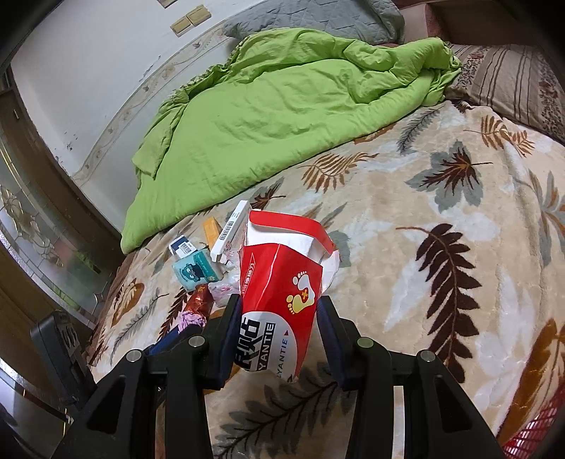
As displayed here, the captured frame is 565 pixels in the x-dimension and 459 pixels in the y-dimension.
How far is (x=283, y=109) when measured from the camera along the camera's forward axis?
0.500m

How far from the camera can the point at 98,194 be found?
921 mm

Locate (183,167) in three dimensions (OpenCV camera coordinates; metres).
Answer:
(-0.275, -0.222, 0.554)

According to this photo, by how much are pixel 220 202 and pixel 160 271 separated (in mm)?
240

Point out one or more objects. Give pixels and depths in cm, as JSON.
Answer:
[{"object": "red carton", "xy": [279, 300], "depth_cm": 9.6}]

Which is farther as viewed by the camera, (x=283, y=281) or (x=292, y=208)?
(x=292, y=208)

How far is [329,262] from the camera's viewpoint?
0.400ft

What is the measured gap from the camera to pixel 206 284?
0.288 meters

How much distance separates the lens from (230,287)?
0.263 m

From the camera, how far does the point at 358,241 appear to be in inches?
9.16

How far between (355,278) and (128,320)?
48.6 centimetres

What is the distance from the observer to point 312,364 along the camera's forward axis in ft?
0.532

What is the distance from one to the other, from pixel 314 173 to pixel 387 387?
396 mm

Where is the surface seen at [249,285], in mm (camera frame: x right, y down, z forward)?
(-14, 20, 100)

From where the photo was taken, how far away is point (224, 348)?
0.074 m

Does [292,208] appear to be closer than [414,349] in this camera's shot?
No

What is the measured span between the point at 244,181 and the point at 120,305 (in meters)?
0.469

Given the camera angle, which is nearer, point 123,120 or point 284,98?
point 284,98
